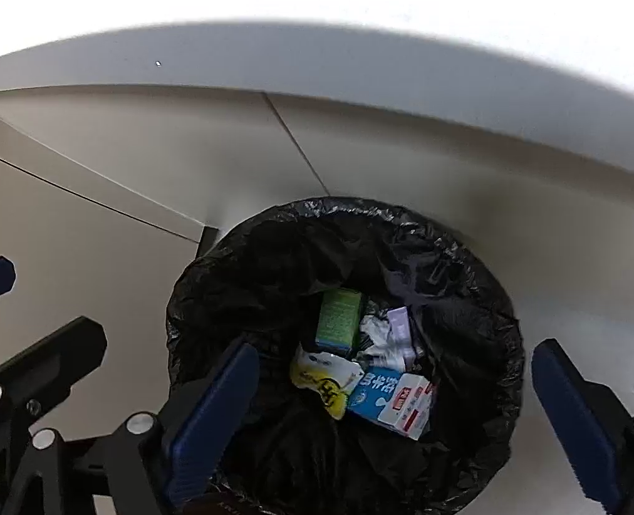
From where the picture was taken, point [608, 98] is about 6.4 centimeters away.
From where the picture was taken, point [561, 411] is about 7.9 centimeters away.
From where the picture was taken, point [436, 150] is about 16.7 centimeters away.
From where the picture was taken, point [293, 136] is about 20.7 centimeters away.
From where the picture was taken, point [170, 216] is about 78.1 centimeters away.
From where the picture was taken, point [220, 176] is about 35.7 centimeters away.
